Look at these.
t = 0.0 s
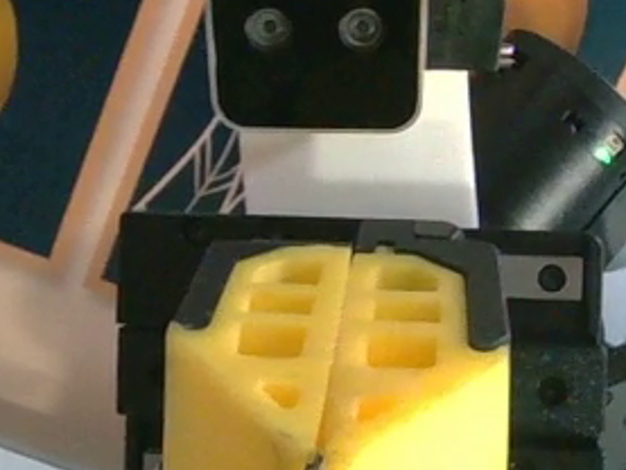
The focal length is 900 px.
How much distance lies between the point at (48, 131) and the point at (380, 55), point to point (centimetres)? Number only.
53.8
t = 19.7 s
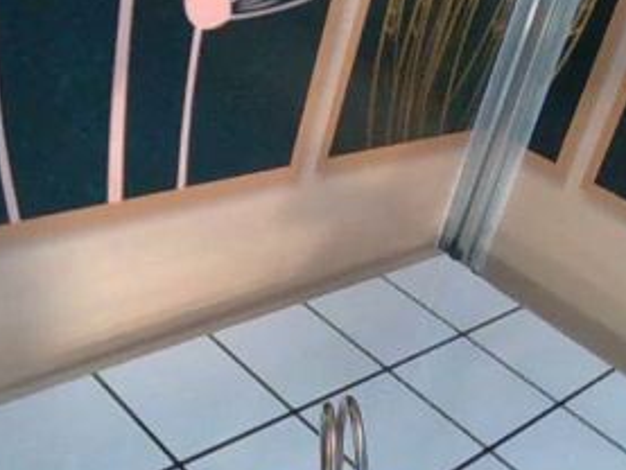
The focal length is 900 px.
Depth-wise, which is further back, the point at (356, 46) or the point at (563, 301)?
point at (563, 301)
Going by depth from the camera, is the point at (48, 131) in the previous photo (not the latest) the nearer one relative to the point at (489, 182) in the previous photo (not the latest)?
no
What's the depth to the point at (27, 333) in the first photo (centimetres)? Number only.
71.0
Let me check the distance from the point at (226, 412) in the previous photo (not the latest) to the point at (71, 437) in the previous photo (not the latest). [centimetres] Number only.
65.8
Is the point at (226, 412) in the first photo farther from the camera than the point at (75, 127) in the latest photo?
no
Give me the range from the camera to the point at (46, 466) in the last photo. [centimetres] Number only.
53.3
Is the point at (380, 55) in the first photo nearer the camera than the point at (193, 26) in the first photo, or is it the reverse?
point at (380, 55) in the first photo
